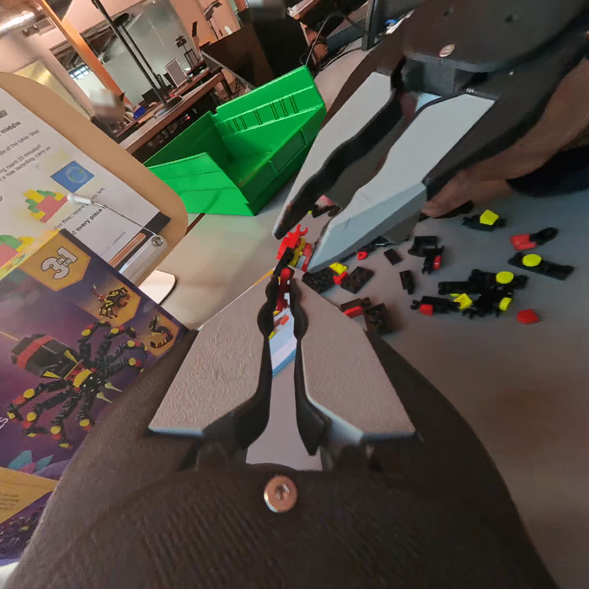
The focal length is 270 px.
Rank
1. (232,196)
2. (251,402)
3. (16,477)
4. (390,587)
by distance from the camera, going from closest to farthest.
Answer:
(390,587)
(251,402)
(16,477)
(232,196)

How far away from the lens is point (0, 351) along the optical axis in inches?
6.42

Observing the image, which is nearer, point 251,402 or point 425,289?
point 251,402

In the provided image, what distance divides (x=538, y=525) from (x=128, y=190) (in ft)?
1.328

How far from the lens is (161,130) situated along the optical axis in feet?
5.205

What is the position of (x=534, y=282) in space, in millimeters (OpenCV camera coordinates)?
(143, -6, 169)

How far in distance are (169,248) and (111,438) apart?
0.292 meters

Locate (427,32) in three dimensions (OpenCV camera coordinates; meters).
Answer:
(0.063, -0.126, 0.139)

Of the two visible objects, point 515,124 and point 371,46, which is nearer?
point 515,124

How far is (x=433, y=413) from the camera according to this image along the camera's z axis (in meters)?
0.068

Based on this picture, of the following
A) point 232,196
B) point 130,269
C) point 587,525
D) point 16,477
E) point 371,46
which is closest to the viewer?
point 587,525

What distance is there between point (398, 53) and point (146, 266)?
0.892 feet

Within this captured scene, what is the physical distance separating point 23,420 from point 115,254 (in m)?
0.168

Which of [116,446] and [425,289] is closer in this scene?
[116,446]

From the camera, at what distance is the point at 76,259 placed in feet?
0.632

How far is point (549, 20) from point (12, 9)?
25.906ft

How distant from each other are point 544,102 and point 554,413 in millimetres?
130

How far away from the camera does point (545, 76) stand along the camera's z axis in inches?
4.36

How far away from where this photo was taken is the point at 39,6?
4.607m

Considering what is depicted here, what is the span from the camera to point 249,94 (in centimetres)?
48.3

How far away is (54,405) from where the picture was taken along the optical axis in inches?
7.35

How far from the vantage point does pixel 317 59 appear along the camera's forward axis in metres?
0.756

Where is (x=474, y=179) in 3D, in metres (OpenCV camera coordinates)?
(0.106, -0.068, 0.169)
